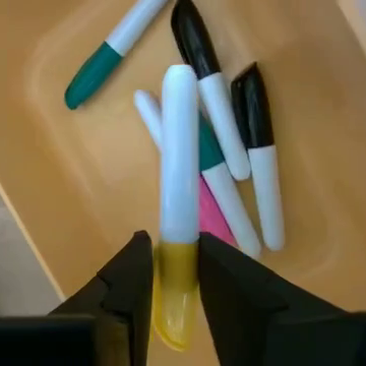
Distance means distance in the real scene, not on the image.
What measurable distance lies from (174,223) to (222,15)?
0.11 meters

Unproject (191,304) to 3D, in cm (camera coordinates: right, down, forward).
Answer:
(0.2, 3.6, 9.9)

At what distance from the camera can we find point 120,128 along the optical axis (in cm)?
17.2

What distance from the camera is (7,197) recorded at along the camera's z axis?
14.1 centimetres

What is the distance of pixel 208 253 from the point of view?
9.0cm

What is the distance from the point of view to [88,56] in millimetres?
167

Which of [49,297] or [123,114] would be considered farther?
[49,297]

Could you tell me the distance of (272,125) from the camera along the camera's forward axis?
0.507 feet

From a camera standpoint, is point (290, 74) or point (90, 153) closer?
point (290, 74)

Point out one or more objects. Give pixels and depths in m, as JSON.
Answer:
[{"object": "pink-capped marker", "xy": [219, 226], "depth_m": 0.161}, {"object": "yellow-capped marker", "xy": [177, 244], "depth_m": 0.096}, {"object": "green-capped marker", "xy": [107, 56], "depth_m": 0.158}]

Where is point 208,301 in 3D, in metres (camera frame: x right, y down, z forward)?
(0.007, 0.032, 0.091)

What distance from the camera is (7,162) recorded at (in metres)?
0.15

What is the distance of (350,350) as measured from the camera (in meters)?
0.04

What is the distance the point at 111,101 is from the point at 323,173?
111 millimetres

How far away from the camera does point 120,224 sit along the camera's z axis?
18.3 centimetres

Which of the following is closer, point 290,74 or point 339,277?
point 290,74

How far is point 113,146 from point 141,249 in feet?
0.32

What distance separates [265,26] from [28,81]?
121mm
